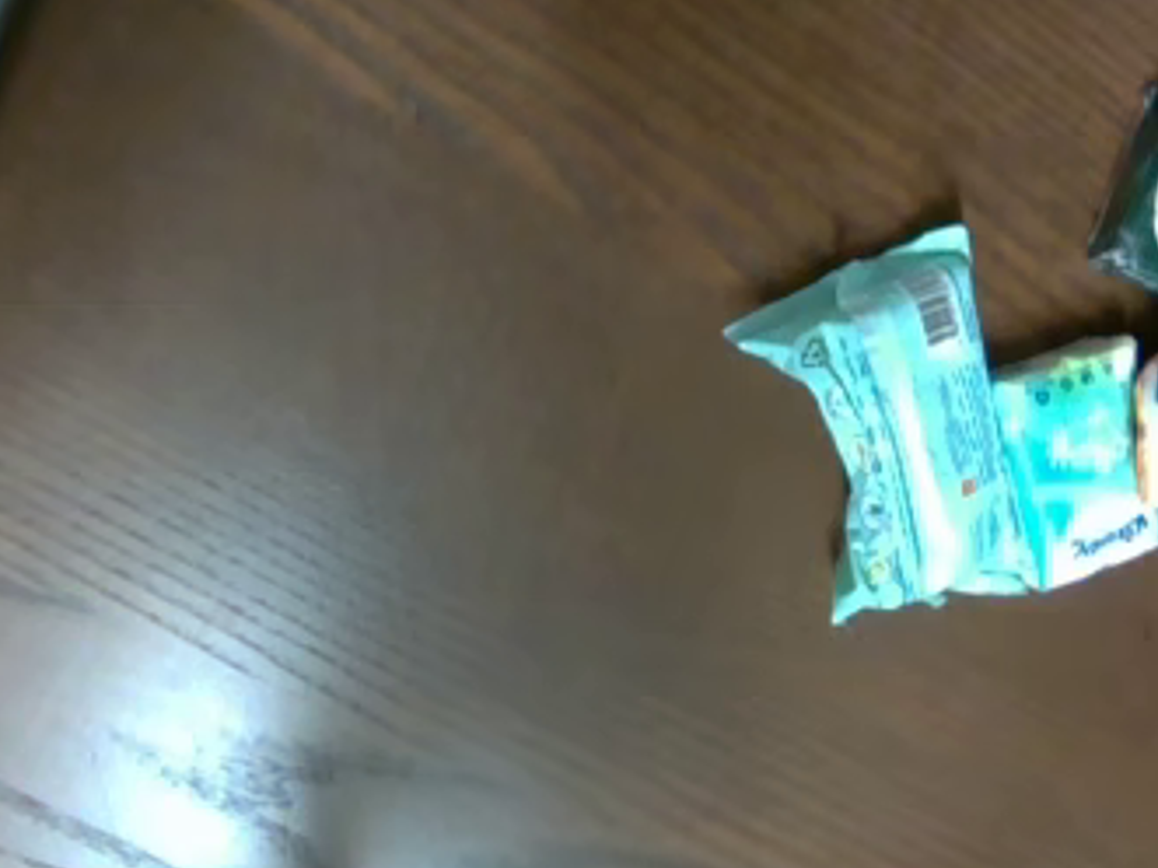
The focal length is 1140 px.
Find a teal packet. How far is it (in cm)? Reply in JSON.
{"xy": [869, 334], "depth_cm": 34.5}
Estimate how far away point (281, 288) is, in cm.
34.5
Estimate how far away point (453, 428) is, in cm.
36.2
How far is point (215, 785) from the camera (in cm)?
37.0
